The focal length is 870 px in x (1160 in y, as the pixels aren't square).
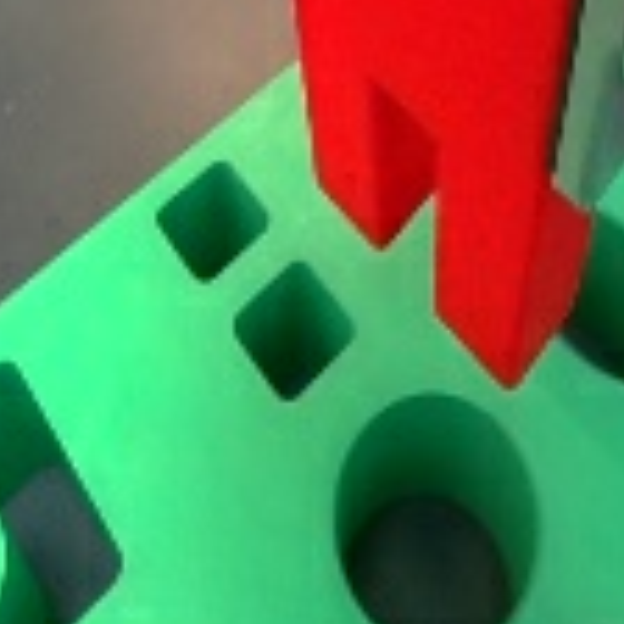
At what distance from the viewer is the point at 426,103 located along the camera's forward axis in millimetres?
147

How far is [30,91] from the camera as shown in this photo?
0.357 metres

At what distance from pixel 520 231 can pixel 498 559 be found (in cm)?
14.2

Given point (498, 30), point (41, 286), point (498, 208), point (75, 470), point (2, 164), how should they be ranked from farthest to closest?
point (2, 164), point (41, 286), point (75, 470), point (498, 208), point (498, 30)

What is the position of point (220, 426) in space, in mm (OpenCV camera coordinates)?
(-24, 22, 238)

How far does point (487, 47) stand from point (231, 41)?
253 mm

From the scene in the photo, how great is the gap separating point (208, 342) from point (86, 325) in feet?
0.115

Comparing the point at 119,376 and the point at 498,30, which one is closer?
the point at 498,30

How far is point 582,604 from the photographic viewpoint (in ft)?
0.699

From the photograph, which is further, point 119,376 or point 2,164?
point 2,164

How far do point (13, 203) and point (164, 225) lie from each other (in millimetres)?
91

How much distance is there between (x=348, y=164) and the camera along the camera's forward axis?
0.187 meters

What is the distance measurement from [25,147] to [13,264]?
0.138ft

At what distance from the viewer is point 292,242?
260 millimetres

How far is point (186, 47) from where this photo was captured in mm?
363

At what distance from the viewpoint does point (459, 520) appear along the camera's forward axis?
274mm

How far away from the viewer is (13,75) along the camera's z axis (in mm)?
360

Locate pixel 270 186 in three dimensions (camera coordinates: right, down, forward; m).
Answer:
(-0.013, -0.030, 0.270)

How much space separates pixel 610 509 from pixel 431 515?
2.62 inches

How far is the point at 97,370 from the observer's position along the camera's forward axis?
0.247 m

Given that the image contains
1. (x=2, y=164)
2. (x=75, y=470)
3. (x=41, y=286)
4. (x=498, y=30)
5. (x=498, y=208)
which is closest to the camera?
(x=498, y=30)

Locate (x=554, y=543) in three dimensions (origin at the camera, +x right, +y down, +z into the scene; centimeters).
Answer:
(6.1, 4.3, 22.0)
